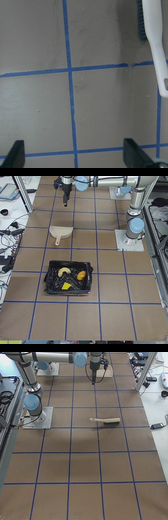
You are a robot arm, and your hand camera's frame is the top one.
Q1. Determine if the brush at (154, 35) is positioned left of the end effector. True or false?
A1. False

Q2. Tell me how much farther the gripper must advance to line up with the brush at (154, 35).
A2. 8.6 inches

